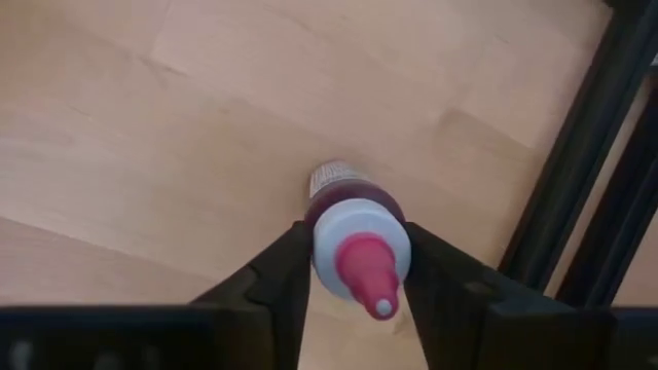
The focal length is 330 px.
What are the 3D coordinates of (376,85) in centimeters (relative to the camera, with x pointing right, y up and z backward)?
(2.5, 5.5, -18.1)

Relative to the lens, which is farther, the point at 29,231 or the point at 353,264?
the point at 29,231

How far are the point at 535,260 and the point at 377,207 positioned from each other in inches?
6.34

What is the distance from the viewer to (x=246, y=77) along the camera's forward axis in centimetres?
16.6

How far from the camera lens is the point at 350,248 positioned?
85 millimetres

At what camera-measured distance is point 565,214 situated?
0.659 ft

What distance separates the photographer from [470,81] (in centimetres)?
19.3

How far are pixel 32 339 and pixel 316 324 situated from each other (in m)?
0.171

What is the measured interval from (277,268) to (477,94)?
17.4cm

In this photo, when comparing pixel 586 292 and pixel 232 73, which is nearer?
pixel 232 73

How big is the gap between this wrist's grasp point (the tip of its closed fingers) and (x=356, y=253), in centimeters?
2.7

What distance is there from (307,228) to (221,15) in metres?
0.122

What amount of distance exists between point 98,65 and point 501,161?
221 mm

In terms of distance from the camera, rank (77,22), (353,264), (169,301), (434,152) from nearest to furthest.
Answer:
(353,264) < (77,22) < (169,301) < (434,152)

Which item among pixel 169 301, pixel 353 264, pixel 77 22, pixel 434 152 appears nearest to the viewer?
pixel 353 264

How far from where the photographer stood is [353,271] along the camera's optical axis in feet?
0.263

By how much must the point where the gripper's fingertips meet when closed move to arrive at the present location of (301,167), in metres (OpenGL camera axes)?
(-0.026, 0.029, -0.069)

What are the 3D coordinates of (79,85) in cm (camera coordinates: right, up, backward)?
(-11.4, 4.6, -15.1)

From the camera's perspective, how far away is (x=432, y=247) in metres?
0.084

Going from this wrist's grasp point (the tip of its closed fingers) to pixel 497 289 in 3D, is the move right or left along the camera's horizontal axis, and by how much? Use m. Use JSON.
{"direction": "right", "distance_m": 0.021}

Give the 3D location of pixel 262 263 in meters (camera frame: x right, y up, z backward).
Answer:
(-0.015, -0.017, -0.072)

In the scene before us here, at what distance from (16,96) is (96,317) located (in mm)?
168

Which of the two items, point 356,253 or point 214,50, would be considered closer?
point 356,253

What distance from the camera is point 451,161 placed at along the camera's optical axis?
0.197 meters

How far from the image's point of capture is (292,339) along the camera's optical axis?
0.237 feet

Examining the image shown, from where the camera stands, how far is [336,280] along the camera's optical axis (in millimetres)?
89

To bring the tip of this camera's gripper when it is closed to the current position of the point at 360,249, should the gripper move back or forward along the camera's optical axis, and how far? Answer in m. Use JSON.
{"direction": "back", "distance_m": 0.026}
